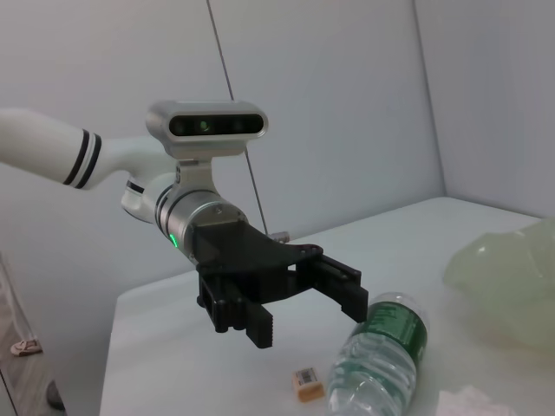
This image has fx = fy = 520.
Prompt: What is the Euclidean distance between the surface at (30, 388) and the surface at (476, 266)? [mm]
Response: 2057

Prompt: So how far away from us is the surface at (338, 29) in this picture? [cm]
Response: 88.5

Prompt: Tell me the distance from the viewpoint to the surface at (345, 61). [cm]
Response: 89.7

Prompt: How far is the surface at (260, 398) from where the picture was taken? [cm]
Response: 45.7

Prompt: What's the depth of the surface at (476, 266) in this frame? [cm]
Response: 53.5

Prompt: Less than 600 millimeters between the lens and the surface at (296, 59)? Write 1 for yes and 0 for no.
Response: 0

